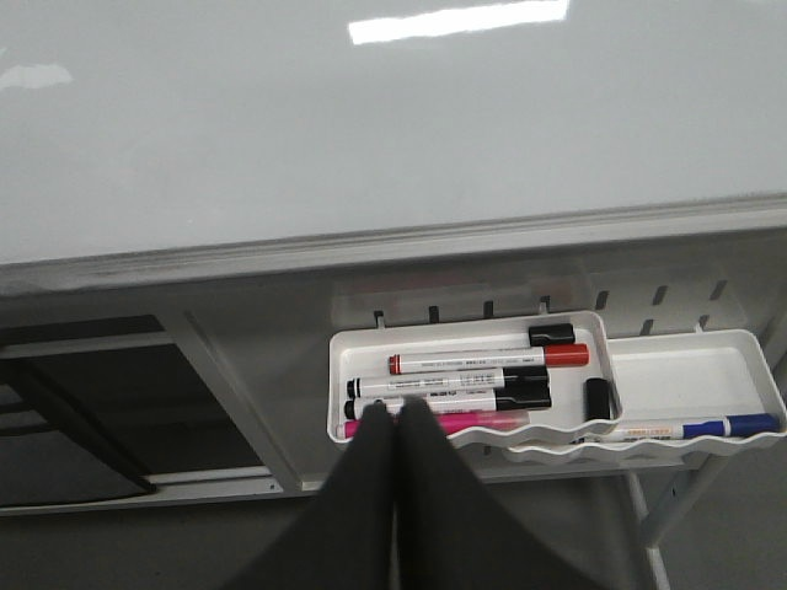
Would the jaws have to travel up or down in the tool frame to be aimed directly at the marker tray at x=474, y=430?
down
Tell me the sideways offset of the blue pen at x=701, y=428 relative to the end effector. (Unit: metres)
right by 0.216
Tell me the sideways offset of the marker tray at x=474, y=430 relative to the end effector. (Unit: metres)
right by 0.052
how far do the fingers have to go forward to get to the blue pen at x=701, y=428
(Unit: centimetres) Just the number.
26.2
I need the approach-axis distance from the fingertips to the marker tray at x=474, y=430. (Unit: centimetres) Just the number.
23.7
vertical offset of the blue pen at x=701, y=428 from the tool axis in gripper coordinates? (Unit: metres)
down by 0.176
